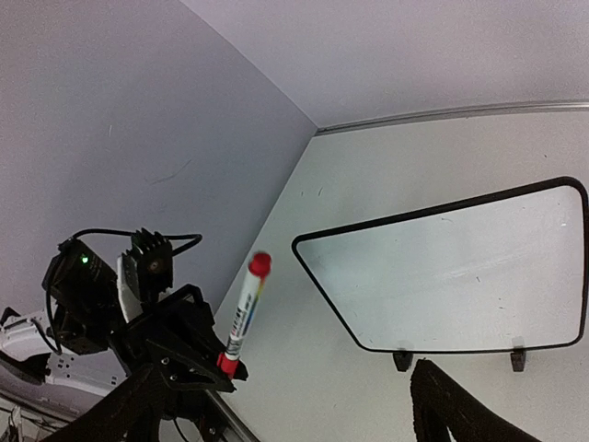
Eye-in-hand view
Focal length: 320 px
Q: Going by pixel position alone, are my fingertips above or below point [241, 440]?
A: Above.
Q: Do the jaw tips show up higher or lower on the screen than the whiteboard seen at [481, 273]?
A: Lower.
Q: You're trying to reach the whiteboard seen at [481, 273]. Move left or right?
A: Right.
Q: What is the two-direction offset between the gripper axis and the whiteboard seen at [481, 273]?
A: 17.2 cm to the right, then 6.4 cm down.
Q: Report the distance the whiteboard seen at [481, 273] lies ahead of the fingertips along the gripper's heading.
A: ~13.8 cm.
